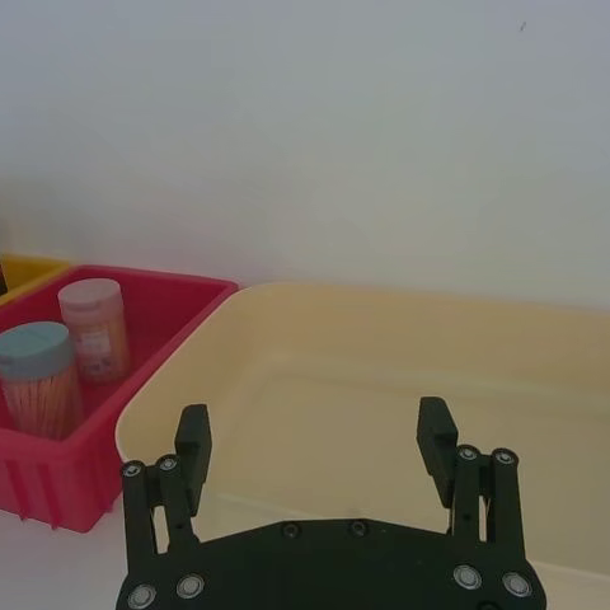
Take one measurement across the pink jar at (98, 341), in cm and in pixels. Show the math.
True span ~ 8.8 cm
Opposite edges: (86, 280), (107, 381)
Span in the image = sqrt((107 - 86)**2 + (381 - 280)**2) = 103 px
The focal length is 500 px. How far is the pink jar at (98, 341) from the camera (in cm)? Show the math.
Distance = focal length * true span / span in the image = 500 * 8.8 / 103 = 42.7 cm
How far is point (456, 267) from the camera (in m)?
0.408
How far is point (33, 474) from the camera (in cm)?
26.9
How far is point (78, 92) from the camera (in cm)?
44.1
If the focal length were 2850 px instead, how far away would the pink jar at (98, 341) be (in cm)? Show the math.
Distance = focal length * true span / span in the image = 2850 * 8.8 / 103 = 243.5 cm
